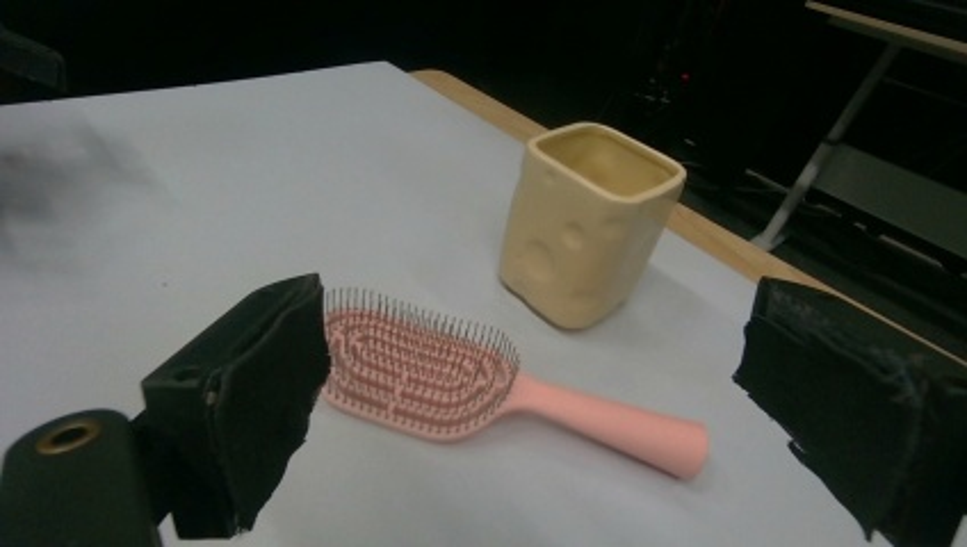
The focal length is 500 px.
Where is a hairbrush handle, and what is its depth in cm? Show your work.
Pixel: (662, 438)
Edges: (513, 384), (705, 456)
Span in the image = √((705 − 513)² + (456 − 384)²) = 205 px
Actual span ≈ 10.6 cm
Distance = focal length × actual span ÷ span in the image = 500 × 10.6 ÷ 205 = 25.9 cm
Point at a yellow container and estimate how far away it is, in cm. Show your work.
Pixel: (559, 267)
Edges: (534, 309), (621, 133)
Span in the image = √((621 − 534)² + (309 − 133)²) = 196 px
Actual span ≈ 13.4 cm
Distance = focal length × actual span ÷ span in the image = 500 × 13.4 ÷ 196 = 34.2 cm
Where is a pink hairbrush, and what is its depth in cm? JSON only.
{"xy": [427, 379], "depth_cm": 28.0}
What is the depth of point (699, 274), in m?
0.421
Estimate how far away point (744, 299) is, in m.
0.405
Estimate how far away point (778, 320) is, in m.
0.080
